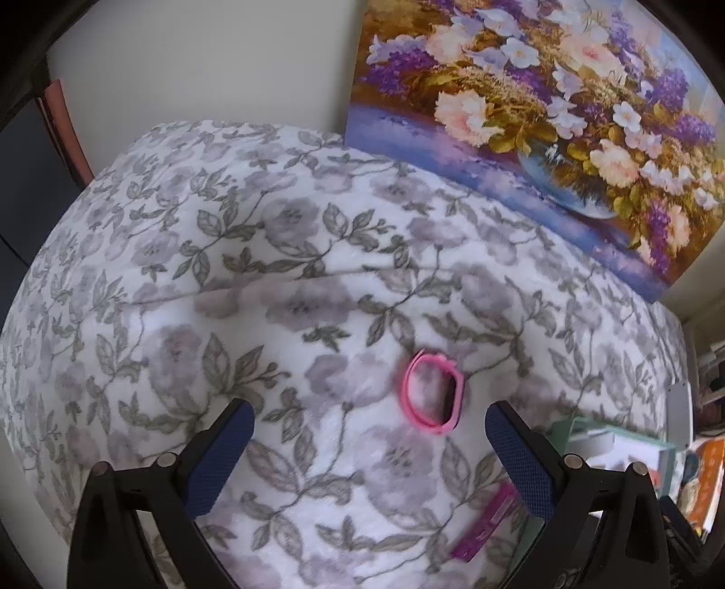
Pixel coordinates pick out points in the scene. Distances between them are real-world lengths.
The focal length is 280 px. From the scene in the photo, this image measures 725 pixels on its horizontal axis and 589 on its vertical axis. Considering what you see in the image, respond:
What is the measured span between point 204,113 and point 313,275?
0.473 m

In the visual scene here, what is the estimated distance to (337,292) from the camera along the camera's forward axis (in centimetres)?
23.8

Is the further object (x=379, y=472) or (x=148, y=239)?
(x=148, y=239)

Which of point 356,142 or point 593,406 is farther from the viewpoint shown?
point 356,142

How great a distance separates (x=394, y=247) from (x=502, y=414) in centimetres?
20.9

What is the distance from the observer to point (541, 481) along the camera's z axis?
0.061 meters

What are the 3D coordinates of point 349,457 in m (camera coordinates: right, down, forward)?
(-0.014, 0.105, 0.191)

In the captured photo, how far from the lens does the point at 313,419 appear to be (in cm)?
20.1

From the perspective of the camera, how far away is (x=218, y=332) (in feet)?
0.720

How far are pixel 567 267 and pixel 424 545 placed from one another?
1.172 ft

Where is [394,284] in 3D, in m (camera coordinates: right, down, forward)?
(0.024, -0.030, 0.242)

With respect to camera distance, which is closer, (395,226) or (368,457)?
(368,457)

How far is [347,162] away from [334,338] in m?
0.243

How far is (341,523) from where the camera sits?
0.168 m

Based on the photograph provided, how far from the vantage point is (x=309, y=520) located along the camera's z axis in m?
0.166

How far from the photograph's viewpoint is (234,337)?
0.719 feet

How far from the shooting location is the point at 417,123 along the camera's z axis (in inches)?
11.31
